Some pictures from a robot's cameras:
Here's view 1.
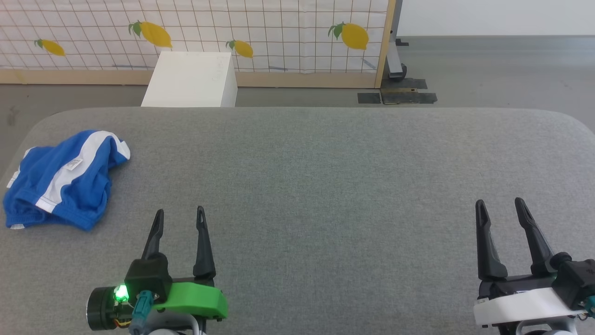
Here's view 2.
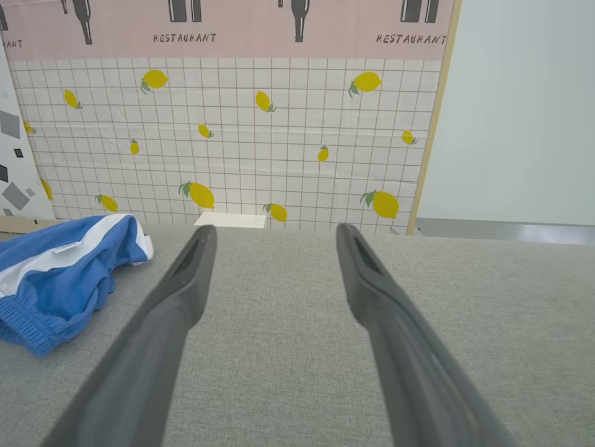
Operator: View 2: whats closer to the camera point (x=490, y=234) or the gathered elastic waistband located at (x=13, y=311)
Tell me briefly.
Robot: The gathered elastic waistband located at (x=13, y=311) is the nearer one.
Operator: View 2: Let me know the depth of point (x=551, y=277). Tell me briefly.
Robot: 0.400 m, roughly.
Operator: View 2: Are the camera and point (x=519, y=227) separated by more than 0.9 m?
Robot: yes
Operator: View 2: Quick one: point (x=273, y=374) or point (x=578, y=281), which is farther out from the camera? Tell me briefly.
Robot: point (x=578, y=281)
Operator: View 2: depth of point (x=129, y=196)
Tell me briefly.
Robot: 0.998 m.
